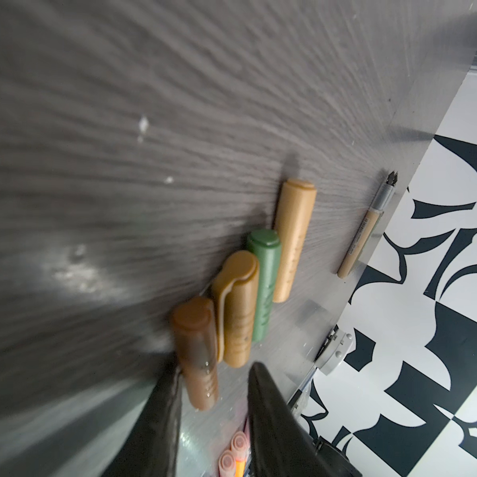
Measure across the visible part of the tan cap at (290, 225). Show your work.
Real size ≈ 5.3 cm
Endpoints: (273, 302), (301, 180)
Apparent size = √((301 - 273)² + (302 - 180)²) = 125 px
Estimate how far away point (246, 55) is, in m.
0.060
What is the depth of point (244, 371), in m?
0.178
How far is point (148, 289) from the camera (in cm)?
6.9
